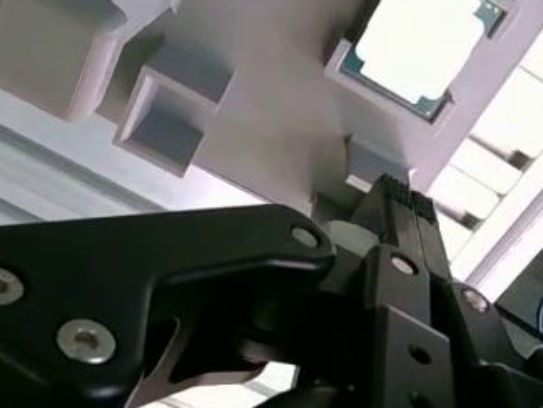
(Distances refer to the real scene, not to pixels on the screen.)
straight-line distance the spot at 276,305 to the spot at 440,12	20 cm
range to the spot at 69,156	34 cm
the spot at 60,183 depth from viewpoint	35 cm
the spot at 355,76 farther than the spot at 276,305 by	18 cm
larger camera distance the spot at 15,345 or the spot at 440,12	the spot at 440,12
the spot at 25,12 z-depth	16 cm
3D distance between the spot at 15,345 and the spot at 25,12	11 cm
